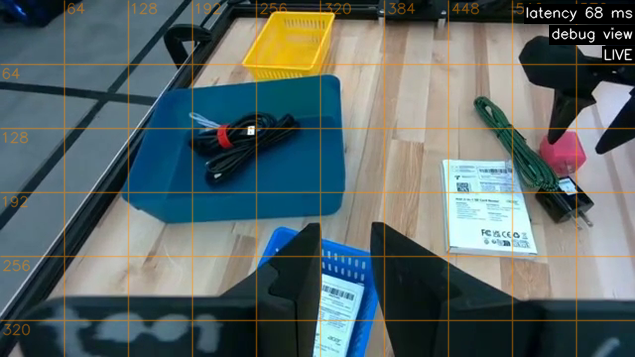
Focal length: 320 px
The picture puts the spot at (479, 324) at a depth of 48 mm.
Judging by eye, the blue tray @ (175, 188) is 441 mm from the camera.
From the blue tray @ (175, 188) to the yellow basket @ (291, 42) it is 345 mm.
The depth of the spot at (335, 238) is 375 mm.
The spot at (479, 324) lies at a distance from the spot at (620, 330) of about 16 mm.
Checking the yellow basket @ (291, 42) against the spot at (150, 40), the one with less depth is the yellow basket @ (291, 42).
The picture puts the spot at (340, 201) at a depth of 373 mm.
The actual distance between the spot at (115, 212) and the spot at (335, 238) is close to 300 mm.
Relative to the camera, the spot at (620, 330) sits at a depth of 37 mm.
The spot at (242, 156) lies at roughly 434 mm from the camera.
